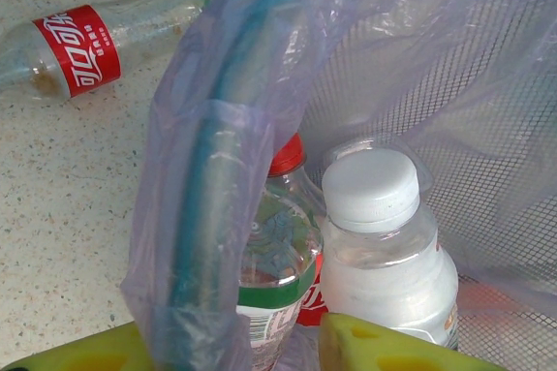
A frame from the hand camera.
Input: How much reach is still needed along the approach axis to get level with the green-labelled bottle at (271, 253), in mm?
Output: 58 mm
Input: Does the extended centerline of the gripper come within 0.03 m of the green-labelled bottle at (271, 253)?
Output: yes
